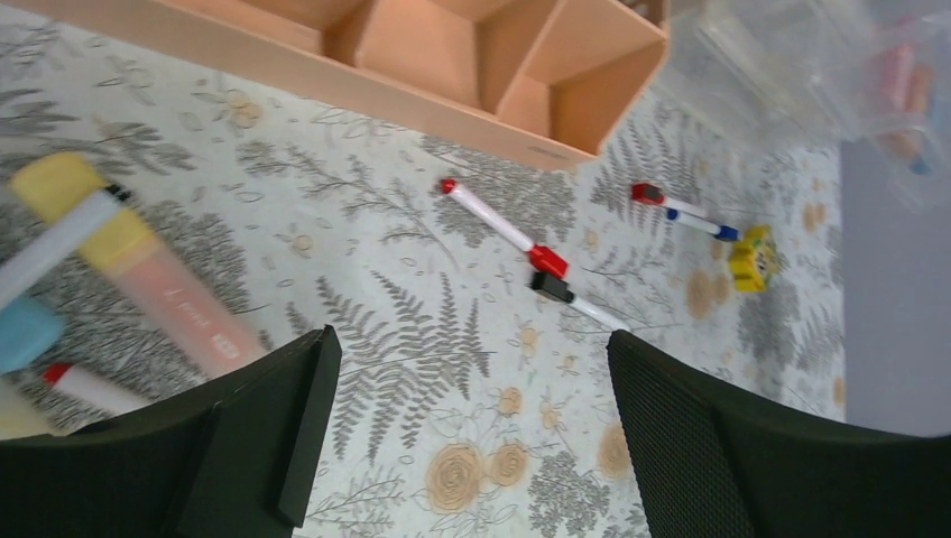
Quick one: depth of the highlighter at (54, 184)? (in cm) Tell me briefly. Answer: Approximately 16.8 centimetres.
Say the depth of the yellow owl block. (in cm) Answer in a sentence. Answer: It's roughly 47.5 centimetres from the lens.
Which way, and how far, should the hand shift sideways to be centered on the yellow owl block? (in cm) Tell me briefly. Answer: 27.6 centimetres to the right.
Is the highlighter at (54, 184) to your left, gripper-wise? Answer: yes
